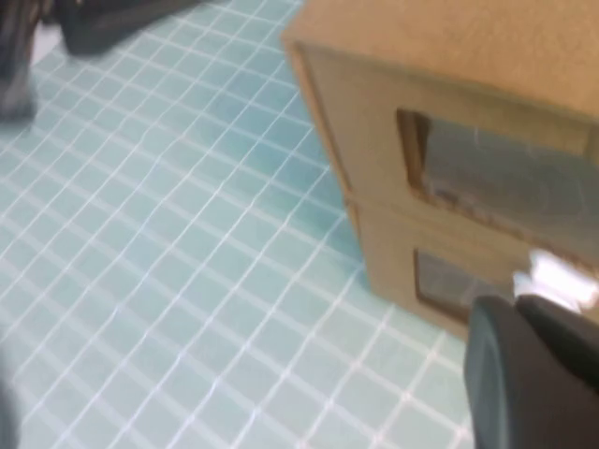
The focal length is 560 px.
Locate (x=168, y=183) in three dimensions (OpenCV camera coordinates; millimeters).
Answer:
(-144, -55, 658)

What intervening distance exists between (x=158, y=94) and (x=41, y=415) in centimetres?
41.8

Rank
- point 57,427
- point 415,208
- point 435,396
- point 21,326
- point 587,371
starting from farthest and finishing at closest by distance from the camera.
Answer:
point 21,326 → point 57,427 → point 435,396 → point 415,208 → point 587,371

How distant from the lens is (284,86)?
2.245ft

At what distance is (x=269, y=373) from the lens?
49.6 centimetres

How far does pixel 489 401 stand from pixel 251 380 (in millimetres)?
417

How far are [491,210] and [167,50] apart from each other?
62.3 cm

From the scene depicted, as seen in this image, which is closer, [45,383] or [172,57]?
[45,383]

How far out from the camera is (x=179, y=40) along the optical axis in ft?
2.628

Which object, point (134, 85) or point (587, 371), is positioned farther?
point (134, 85)

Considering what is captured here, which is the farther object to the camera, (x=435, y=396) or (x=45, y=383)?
(x=45, y=383)

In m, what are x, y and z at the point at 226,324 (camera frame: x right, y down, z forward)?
(-0.061, 0.088, 0.534)

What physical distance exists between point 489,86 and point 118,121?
62.0 cm

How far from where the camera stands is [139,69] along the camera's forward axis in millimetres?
794

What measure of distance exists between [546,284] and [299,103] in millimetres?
426

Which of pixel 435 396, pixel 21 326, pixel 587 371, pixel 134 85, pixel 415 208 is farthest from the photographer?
pixel 134 85

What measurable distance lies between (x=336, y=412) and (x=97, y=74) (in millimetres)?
605

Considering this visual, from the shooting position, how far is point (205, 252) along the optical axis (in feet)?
1.928

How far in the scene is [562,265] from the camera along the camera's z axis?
0.285 metres

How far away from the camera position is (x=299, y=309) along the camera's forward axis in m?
0.520

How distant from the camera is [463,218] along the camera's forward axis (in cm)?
30.4

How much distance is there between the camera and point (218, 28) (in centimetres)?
78.9

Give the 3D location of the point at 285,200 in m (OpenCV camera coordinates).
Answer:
(-0.006, -0.032, 0.591)
